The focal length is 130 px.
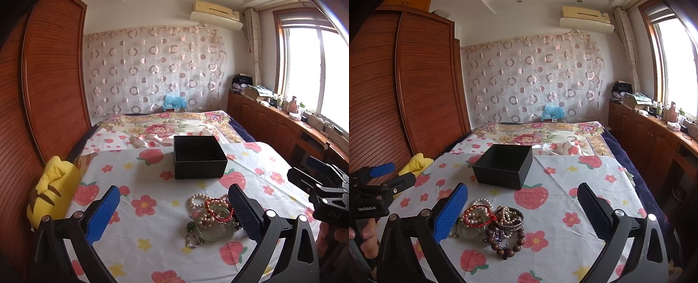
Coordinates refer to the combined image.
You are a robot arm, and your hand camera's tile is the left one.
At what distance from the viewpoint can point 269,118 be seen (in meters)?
1.290

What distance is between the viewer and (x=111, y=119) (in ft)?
4.315

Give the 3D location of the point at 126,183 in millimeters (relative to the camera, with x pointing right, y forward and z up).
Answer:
(-119, 312, -89)

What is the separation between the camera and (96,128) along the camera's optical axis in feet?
3.633

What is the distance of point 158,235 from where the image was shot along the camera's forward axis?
20.5cm

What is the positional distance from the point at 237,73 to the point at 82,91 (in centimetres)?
234.2

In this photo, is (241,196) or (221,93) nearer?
(241,196)

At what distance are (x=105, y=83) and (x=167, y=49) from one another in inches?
43.73

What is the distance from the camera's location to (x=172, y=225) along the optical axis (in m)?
0.224

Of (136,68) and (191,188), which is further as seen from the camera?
(136,68)

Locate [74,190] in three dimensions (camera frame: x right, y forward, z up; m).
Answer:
(-0.442, 0.450, -0.187)

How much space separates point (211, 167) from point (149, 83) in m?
1.951

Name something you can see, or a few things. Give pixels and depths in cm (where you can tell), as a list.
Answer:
- woven red cord (218, 209)
- smooth translucent green bangle (215, 226)
- printed cotton-like cloth (153, 217): 23.7 cm
- matt black box (199, 158)

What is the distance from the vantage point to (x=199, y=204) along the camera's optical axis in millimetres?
263

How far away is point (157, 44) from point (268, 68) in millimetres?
1766

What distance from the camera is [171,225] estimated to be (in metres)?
0.223

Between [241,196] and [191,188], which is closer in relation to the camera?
[241,196]

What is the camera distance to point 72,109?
838 millimetres
